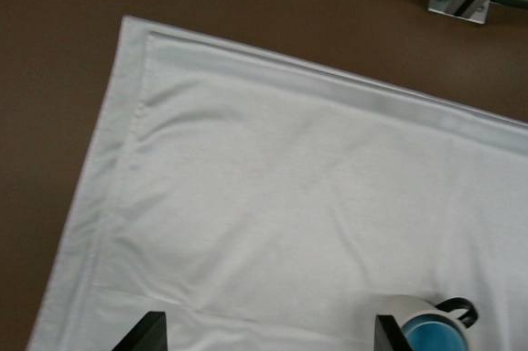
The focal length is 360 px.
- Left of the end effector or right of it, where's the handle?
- Right.
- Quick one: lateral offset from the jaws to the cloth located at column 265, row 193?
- Left 2.8 cm.
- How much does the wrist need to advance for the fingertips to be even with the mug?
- 21.8 cm.
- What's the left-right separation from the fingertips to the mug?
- Right 16.8 cm.
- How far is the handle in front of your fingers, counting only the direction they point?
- 29.5 cm.
